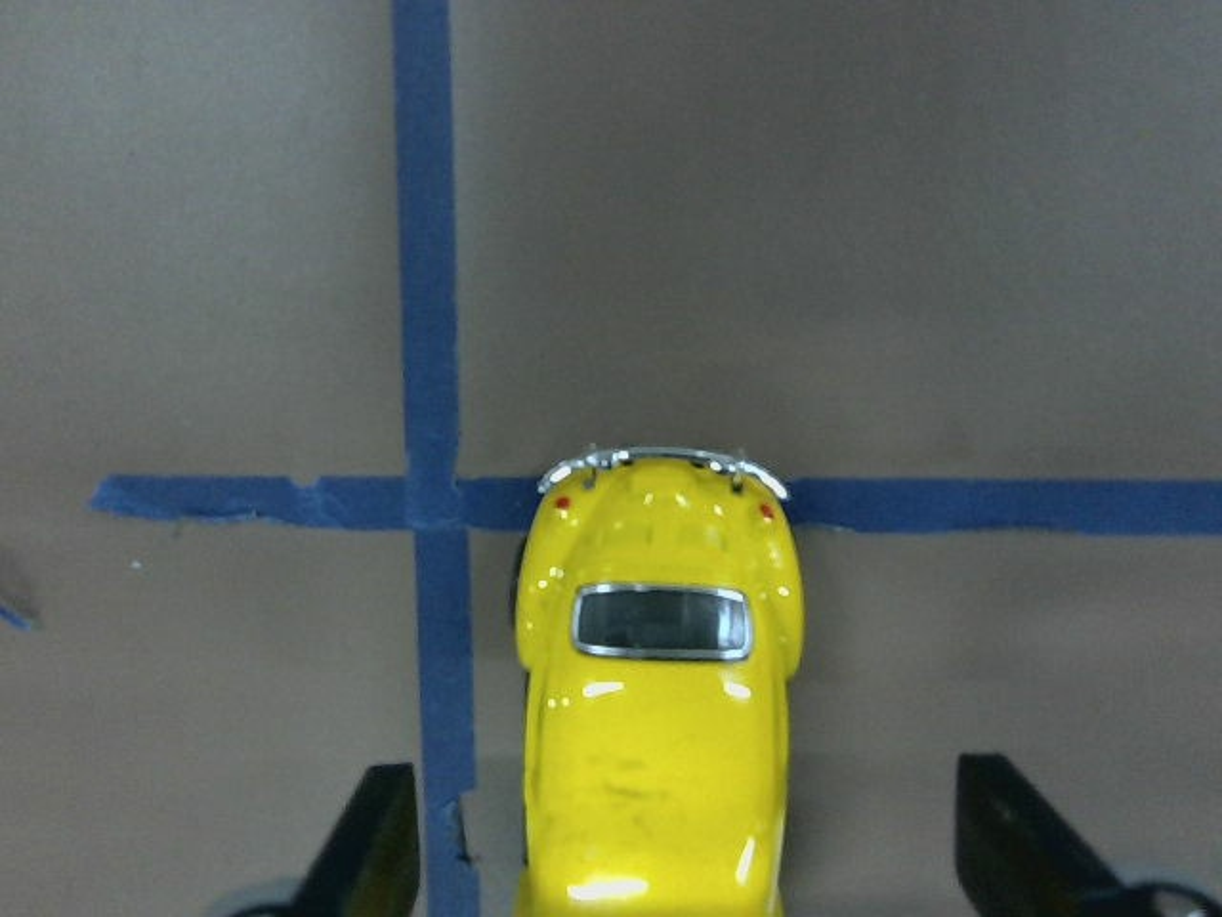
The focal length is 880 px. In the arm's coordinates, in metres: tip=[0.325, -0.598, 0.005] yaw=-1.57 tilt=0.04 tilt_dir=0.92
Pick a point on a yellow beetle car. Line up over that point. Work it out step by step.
Yellow beetle car: pixel (659, 616)
Where the gripper would land: (682, 784)
Gap right in the image: about -0.004 m
Gap up in the image: about 0.038 m
Image right, in the arm's axes = (cos(yaw), sin(yaw)) = (cos(-1.57), sin(-1.57)) = (0.001, -1.000)
Image up, in the arm's axes = (-sin(yaw), cos(yaw)) = (1.000, 0.001)
Move = gap right * image right + gap up * image up = -0.004 * (0.001, -1.000) + 0.038 * (1.000, 0.001) = (0.038, 0.004) m
Goal = tip + move = (0.325, -0.598) + (0.038, 0.004) = (0.363, -0.594) m
Distance to move = sqrt(0.038^2 + 0.004^2) = 0.038 m
Lined up to begin with (within 0.02 m)? 0.038 >= 0.02, so no
